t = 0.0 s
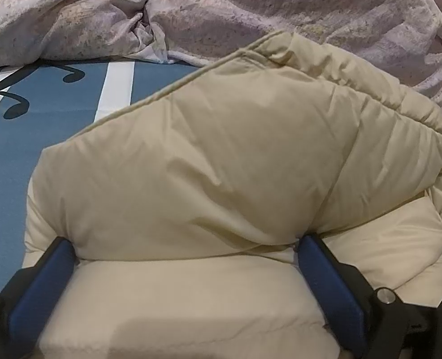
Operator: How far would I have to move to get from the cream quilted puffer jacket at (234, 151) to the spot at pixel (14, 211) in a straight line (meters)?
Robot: 0.141 m
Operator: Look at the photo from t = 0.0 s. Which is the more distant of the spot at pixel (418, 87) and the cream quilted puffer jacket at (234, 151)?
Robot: the spot at pixel (418, 87)
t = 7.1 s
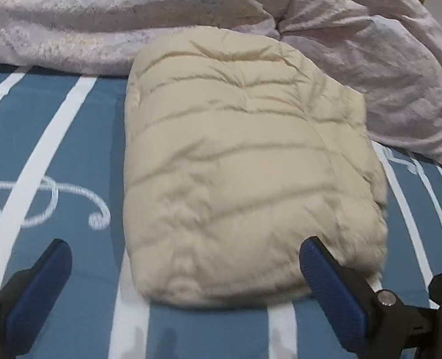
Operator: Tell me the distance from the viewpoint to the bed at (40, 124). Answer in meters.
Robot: 0.289 m
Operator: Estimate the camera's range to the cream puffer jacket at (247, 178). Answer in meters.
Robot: 0.225 m
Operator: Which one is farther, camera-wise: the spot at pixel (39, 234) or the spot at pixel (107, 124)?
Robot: the spot at pixel (107, 124)
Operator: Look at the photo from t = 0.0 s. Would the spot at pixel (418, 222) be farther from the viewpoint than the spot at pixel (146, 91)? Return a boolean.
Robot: false
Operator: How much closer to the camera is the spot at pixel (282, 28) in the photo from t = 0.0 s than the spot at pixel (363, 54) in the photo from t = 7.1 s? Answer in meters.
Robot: 0.130 m
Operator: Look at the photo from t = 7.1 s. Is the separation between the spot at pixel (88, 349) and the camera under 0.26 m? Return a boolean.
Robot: true
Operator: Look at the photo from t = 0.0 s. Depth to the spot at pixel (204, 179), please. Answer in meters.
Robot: 0.082 m
